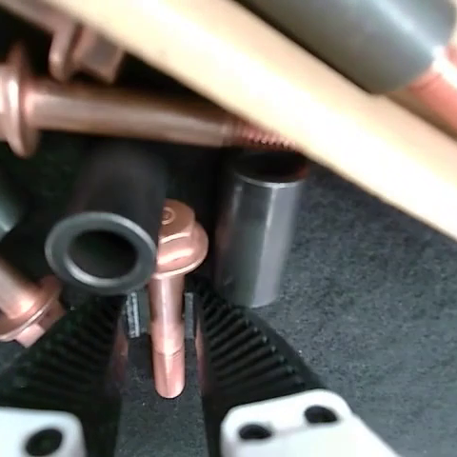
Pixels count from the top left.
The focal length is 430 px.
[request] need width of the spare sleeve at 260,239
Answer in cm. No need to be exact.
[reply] Approximately 2 cm.
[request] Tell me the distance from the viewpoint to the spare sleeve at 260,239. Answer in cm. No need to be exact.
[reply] I'd say 10 cm.
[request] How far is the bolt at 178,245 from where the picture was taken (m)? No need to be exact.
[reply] 0.10 m, roughly.
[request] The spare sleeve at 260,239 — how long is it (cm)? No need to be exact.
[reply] around 4 cm
